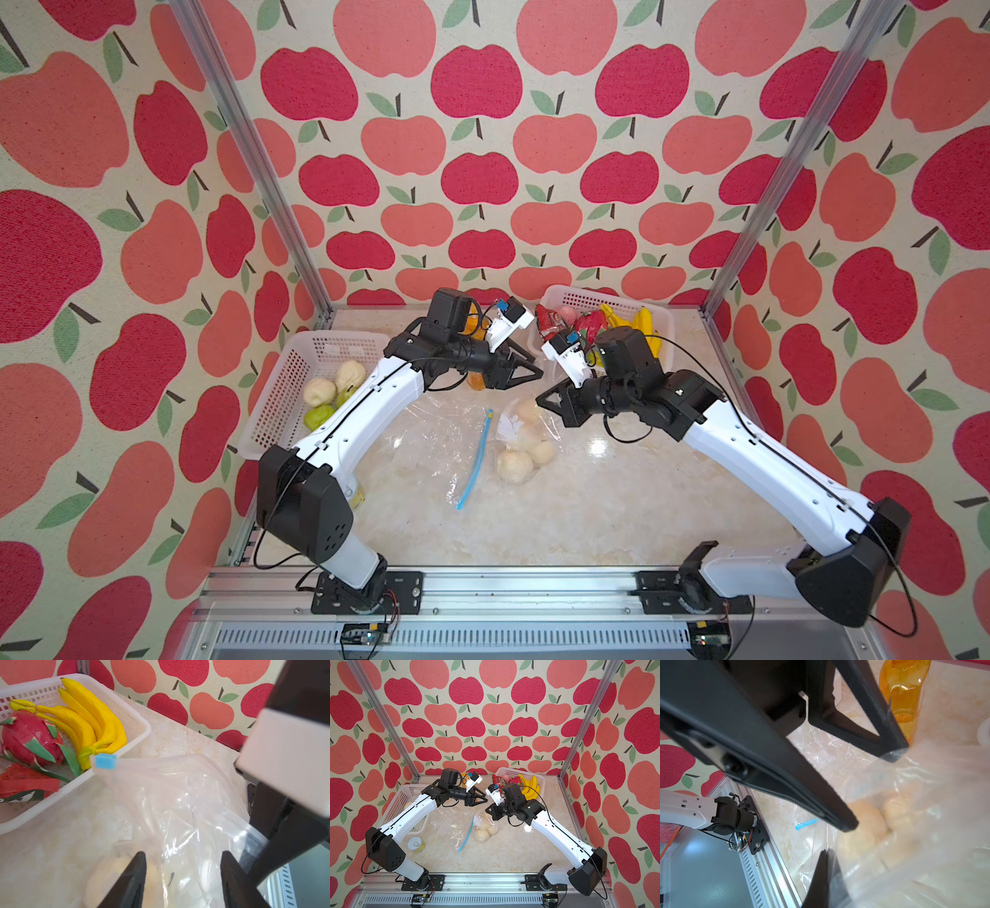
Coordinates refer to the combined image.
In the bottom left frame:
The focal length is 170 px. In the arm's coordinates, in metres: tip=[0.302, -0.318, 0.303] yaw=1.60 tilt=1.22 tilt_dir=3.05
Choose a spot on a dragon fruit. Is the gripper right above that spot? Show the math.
Dragon fruit: pixel (29, 739)
Where the gripper would land: (132, 903)
Offset right in the picture ≈ -0.247 m
Offset up in the picture ≈ 0.219 m
Picture right, in the arm's axes = (cos(yaw), sin(yaw)) = (cos(1.60), sin(1.60)) = (-0.029, 1.000)
Picture up, in the arm's axes = (-sin(yaw), cos(yaw)) = (-1.000, -0.029)
Move = offset right * picture right + offset up * picture up = -0.247 * (-0.029, 1.000) + 0.219 * (-1.000, -0.029) = (-0.212, -0.253) m
New position = tip + move = (0.302, -0.318) + (-0.212, -0.253) = (0.090, -0.571) m
Length of the move = sqrt((-0.212)^2 + (-0.253)^2) = 0.330 m
Lined up (within 0.02 m)? 0.330 >= 0.02, so no
